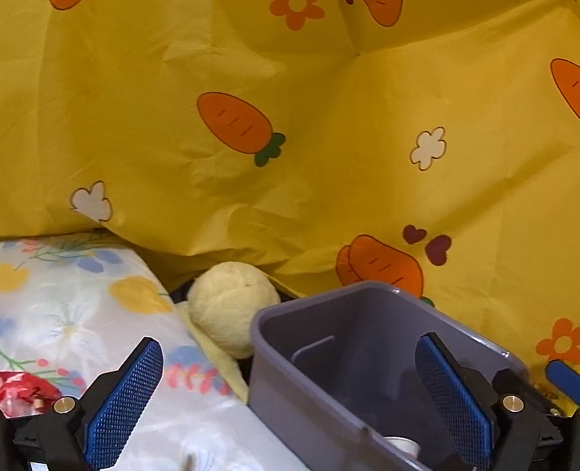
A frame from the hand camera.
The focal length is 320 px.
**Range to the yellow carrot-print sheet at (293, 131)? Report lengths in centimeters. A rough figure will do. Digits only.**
52

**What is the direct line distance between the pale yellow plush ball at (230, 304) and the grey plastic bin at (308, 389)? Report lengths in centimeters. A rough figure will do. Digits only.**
24

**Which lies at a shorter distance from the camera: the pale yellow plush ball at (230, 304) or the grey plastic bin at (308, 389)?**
grey plastic bin

